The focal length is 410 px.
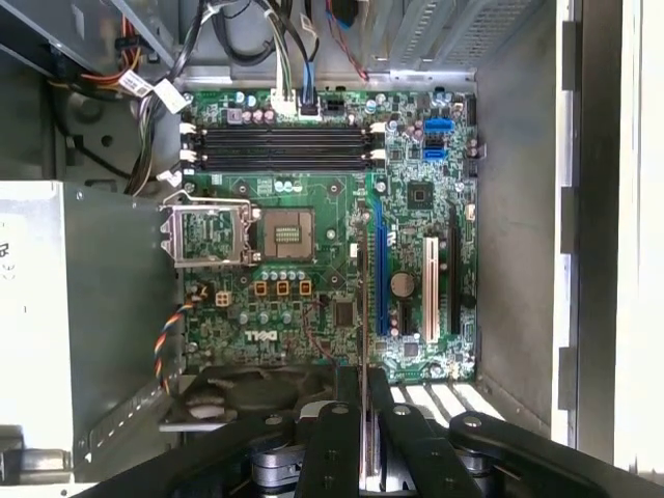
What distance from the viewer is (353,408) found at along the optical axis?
0.117m

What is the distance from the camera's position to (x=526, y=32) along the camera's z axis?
0.265m

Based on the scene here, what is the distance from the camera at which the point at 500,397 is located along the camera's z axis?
30.7 cm

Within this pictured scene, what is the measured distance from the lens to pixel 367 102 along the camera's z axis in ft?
1.079

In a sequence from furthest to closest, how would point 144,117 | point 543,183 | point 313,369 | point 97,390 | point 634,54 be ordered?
1. point 144,117
2. point 313,369
3. point 543,183
4. point 97,390
5. point 634,54

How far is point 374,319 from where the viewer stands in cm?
34.6

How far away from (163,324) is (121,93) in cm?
17.8

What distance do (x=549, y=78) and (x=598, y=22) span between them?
0.191ft

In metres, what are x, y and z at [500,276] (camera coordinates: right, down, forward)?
(0.127, 0.017, 0.309)

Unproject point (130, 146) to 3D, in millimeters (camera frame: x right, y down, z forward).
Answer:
(-170, -89, 341)

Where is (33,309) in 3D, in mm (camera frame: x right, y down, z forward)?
(-144, 27, 195)

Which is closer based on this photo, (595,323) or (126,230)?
(595,323)

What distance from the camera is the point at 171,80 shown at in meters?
0.308

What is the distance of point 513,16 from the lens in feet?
0.846

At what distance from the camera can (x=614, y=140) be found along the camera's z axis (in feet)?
0.610

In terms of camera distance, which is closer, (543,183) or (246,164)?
(543,183)

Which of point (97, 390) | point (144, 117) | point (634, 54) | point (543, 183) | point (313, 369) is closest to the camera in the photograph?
point (634, 54)

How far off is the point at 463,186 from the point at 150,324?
10.44 inches

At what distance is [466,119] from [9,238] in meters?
0.319

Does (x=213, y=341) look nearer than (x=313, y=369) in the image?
No

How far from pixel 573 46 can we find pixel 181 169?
278mm

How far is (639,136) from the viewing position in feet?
0.608

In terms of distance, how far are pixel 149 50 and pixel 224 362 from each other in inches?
10.15
